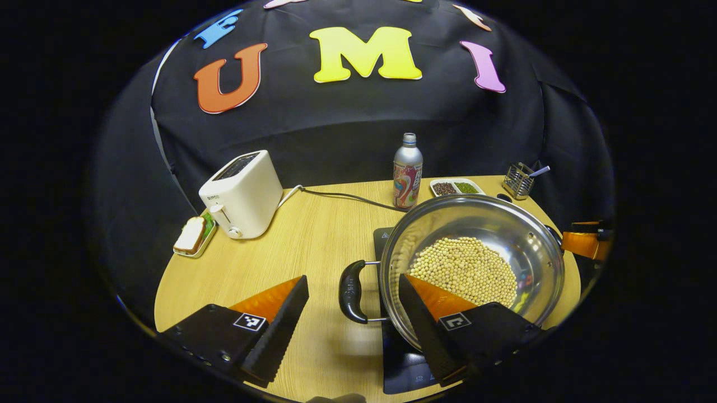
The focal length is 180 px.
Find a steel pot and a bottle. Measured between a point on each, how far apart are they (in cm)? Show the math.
Steel pot: at (503, 234), depth ≈ 21.7 cm
Bottle: at (407, 174), depth ≈ 35.3 cm
Difference across the image ≈ 18.5 cm
Depth difference = 35.3 − 21.7 = 13.6 cm
Total distance = √(difference across the image² + depth difference²) = √(18.5² + 13.6²) = 23.0 cm
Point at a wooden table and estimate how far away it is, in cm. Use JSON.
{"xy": [313, 234], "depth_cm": 37.6}
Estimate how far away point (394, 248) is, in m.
0.185
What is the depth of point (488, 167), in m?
0.588
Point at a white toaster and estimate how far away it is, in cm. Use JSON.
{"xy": [242, 193], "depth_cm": 30.8}
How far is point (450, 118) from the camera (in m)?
0.496
